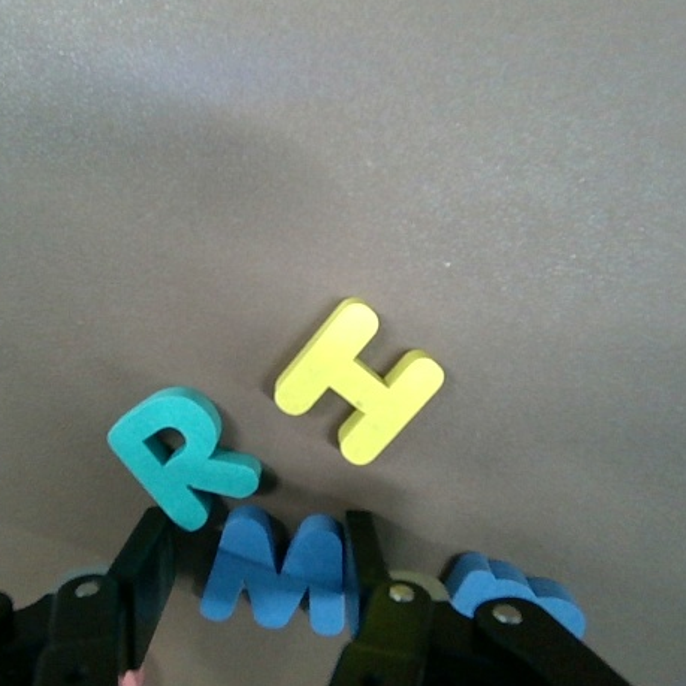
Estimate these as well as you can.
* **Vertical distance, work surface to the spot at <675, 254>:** 0.0 centimeters
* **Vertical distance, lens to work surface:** 13.7 centimeters
